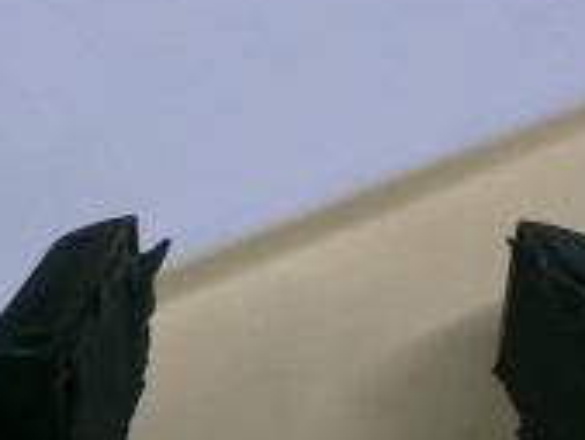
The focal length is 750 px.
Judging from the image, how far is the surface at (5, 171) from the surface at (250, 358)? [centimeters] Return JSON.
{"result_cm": 10.8}
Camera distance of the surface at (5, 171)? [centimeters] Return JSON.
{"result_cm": 25.1}
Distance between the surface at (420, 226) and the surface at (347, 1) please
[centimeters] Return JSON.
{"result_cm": 12.6}
